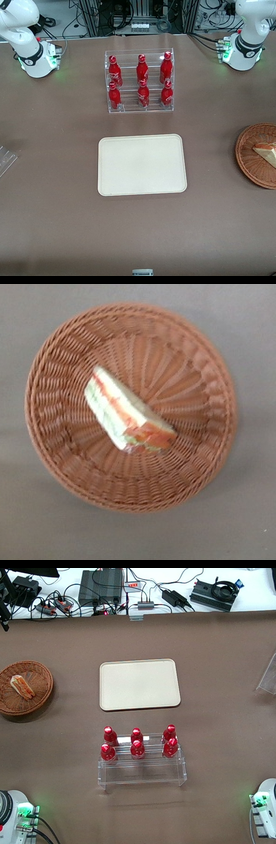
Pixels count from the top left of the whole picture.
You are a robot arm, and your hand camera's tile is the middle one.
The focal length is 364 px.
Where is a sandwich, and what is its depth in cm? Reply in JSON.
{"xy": [128, 411], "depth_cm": 44.4}
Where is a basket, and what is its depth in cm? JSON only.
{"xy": [66, 458], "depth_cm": 54.5}
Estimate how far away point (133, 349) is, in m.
0.517
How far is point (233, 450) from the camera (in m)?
0.570
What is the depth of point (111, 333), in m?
0.504
